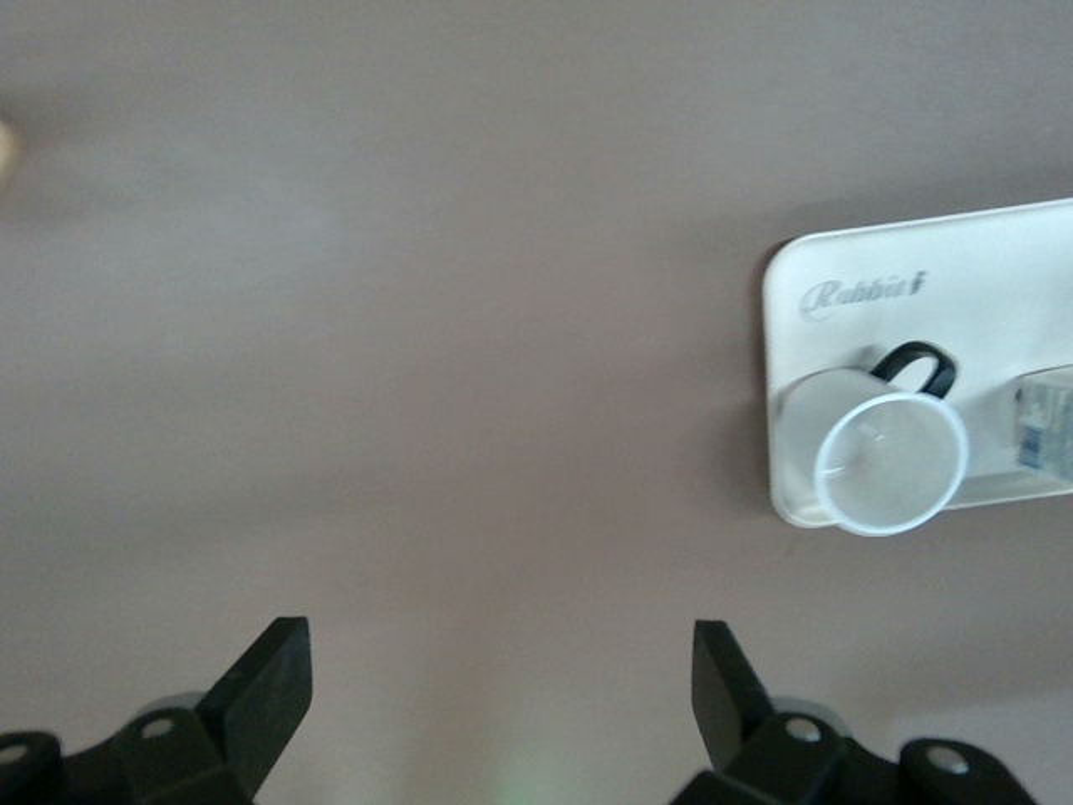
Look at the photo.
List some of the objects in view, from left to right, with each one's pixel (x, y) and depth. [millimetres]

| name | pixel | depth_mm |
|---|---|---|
| white mug | [879, 460] | 487 |
| white tray | [993, 289] | 459 |

